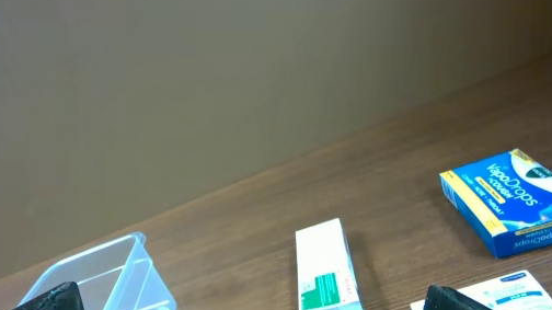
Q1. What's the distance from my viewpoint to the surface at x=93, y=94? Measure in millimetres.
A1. 560 mm

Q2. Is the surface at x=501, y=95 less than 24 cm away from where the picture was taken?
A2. no

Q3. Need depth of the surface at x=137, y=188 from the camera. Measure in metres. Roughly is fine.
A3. 0.63 m

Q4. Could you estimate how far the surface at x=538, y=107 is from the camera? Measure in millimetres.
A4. 484 mm

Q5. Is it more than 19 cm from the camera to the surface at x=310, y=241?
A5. yes

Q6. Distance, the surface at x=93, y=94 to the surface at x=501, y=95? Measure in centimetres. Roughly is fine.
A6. 63 cm

